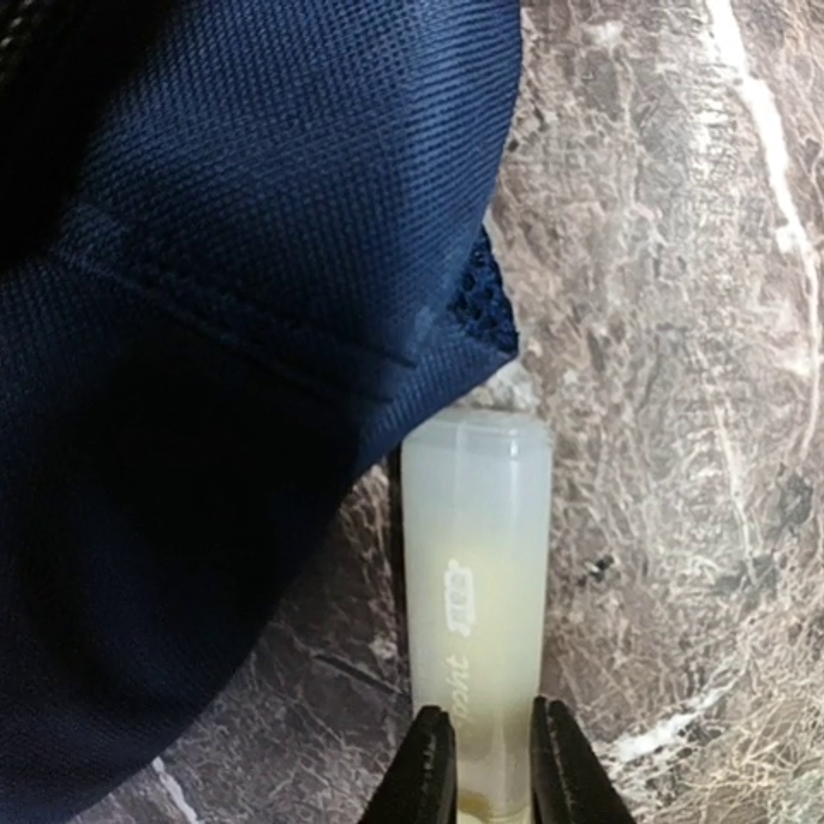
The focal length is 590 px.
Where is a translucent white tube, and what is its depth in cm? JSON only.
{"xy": [474, 467], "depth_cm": 8.6}
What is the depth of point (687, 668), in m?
0.105
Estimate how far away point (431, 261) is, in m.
0.067
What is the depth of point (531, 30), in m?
0.082
